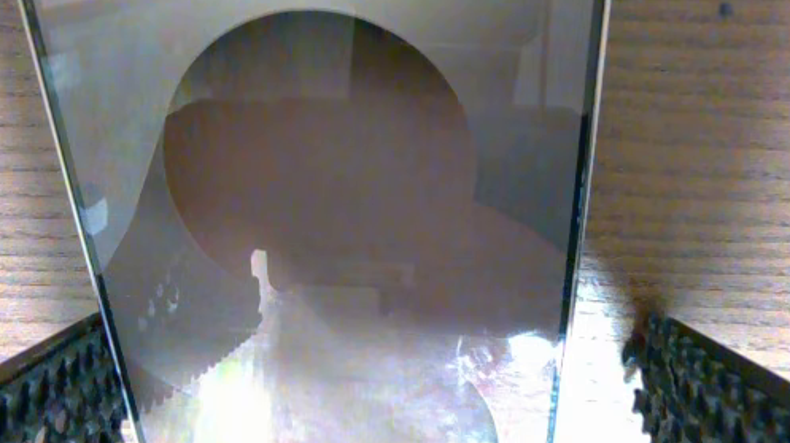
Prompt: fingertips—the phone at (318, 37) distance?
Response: Looks like 0.058 m.

